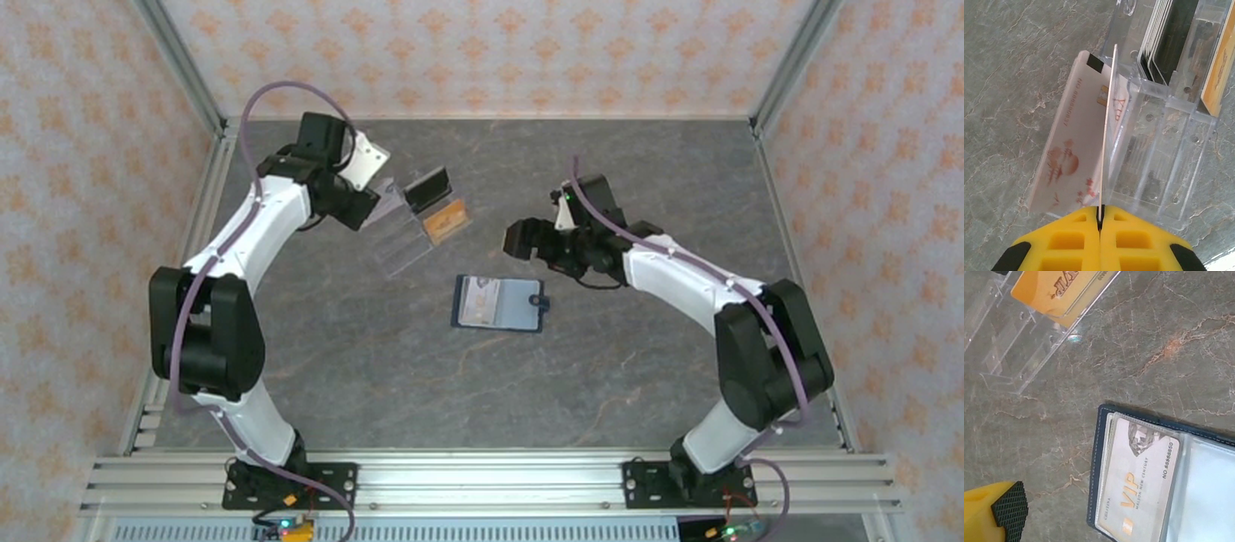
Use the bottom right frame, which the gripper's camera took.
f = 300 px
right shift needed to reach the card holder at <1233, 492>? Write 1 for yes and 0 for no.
1
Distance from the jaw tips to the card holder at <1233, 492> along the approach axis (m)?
0.057 m
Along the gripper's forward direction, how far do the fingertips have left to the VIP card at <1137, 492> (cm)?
8.7 cm
